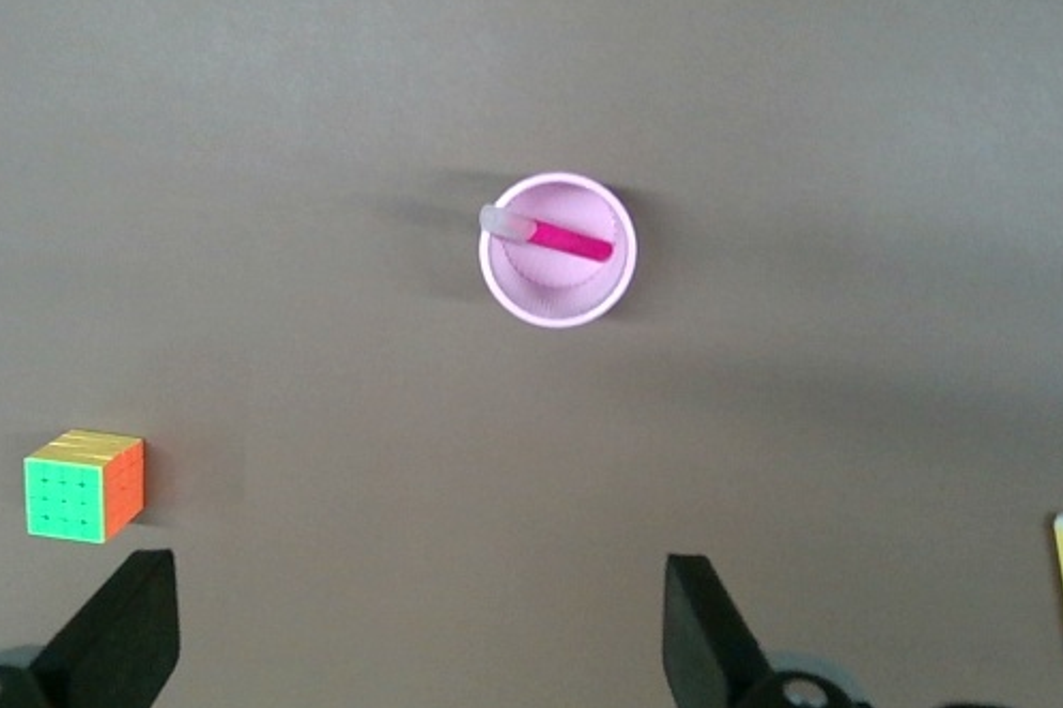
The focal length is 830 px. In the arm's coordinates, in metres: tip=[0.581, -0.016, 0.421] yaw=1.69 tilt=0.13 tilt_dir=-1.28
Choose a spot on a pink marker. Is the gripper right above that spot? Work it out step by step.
Pink marker: pixel (501, 223)
Going straight down, the gripper lands at: (538, 312)
Gap right in the picture ≈ -0.014 m
Gap up in the picture ≈ 0.066 m
Picture right, in the arm's axes = (cos(yaw), sin(yaw)) = (cos(1.69), sin(1.69)) = (-0.119, 0.993)
Picture up, in the arm's axes = (-sin(yaw), cos(yaw)) = (-0.993, -0.119)
Move = gap right × picture right + gap up × picture up = -0.014 × (-0.119, 0.993) + 0.066 × (-0.993, -0.119) = (-0.064, -0.022) m
Goal = tip + move = (0.581, -0.016) + (-0.064, -0.022) = (0.517, -0.038) m
Length of the move = √((-0.064)² + (-0.022)²) = 0.068 m
Lined up (within 0.02 m)? 0.068 ≥ 0.02, so no
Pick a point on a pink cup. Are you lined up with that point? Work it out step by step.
Pink cup: pixel (544, 287)
Going straight down, the gripper lands at: (538, 312)
Gap right in the picture ≈ 0.004 m
Gap up in the picture ≈ 0.019 m
Picture right, in the arm's axes = (cos(yaw), sin(yaw)) = (cos(1.69), sin(1.69)) = (-0.119, 0.993)
Picture up, in the arm's axes = (-sin(yaw), cos(yaw)) = (-0.993, -0.119)
Move = gap right × picture right + gap up × picture up = 0.004 × (-0.119, 0.993) + 0.019 × (-0.993, -0.119) = (-0.019, 0.002) m
Goal = tip + move = (0.581, -0.016) + (-0.019, 0.002) = (0.562, -0.014) m
Length of the move = √((-0.019)² + 0.002²) = 0.019 m
Lined up (within 0.02 m)? 0.019 < 0.02, so yes
